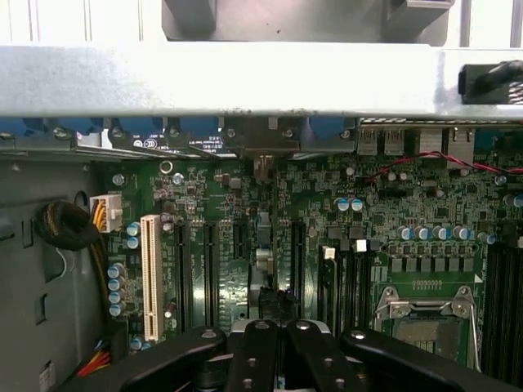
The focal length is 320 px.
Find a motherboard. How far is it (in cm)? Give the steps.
Location: (384, 251)
Edges: (107, 240), (487, 259)
Span in pixels = √((487 - 107)² + (259 - 240)²) = 380 px
Actual span ≈ 27.5 cm
Distance from the camera = focal length · actual span / span in pixels = 320 · 27.5 / 380 = 23.2 cm
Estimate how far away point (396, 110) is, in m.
0.075
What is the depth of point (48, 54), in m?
0.072
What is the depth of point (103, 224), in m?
0.201
